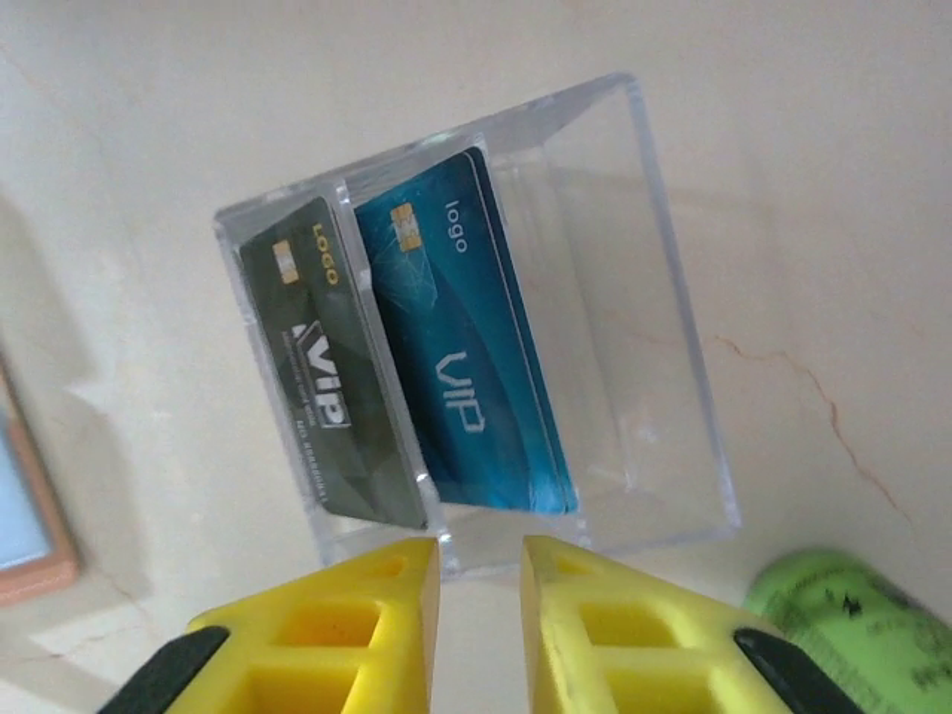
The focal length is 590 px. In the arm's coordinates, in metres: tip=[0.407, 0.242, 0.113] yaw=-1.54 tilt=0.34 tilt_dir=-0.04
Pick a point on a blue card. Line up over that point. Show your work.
Blue card: pixel (463, 342)
Where the gripper would land: (475, 464)
Gap right in the picture ≈ -0.003 m
Gap up in the picture ≈ 0.031 m
Picture right, in the arm's axes = (cos(yaw), sin(yaw)) = (cos(-1.54), sin(-1.54)) = (0.031, -1.000)
Picture up, in the arm's axes = (-sin(yaw), cos(yaw)) = (1.000, 0.031)
Move = gap right × picture right + gap up × picture up = -0.003 × (0.031, -1.000) + 0.031 × (1.000, 0.031) = (0.031, 0.004) m
Goal = tip + move = (0.407, 0.242) + (0.031, 0.004) = (0.438, 0.246) m
Distance to move = √(0.031² + 0.004²) = 0.031 m
Already lined up (within 0.02 m)? 0.031 ≥ 0.02, so no
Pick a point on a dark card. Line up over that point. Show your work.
Dark card: pixel (320, 380)
Where the gripper would land: (475, 464)
Gap right in the picture ≈ -0.042 m
Gap up in the picture ≈ 0.018 m
Picture right, in the arm's axes = (cos(yaw), sin(yaw)) = (cos(-1.54), sin(-1.54)) = (0.031, -1.000)
Picture up, in the arm's axes = (-sin(yaw), cos(yaw)) = (1.000, 0.031)
Move = gap right × picture right + gap up × picture up = -0.042 × (0.031, -1.000) + 0.018 × (1.000, 0.031) = (0.017, 0.043) m
Goal = tip + move = (0.407, 0.242) + (0.017, 0.043) = (0.424, 0.285) m
Distance to move = √(0.017² + 0.043²) = 0.046 m
Already lined up (within 0.02 m)? 0.046 ≥ 0.02, so no
